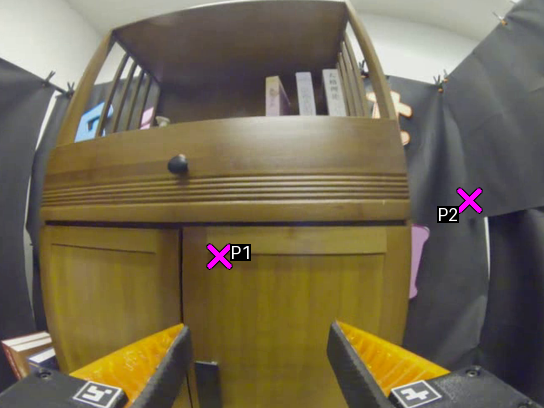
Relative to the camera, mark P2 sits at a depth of 88.5 cm.
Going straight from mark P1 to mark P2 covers 105.2 cm.
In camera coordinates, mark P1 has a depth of 30.2 cm.
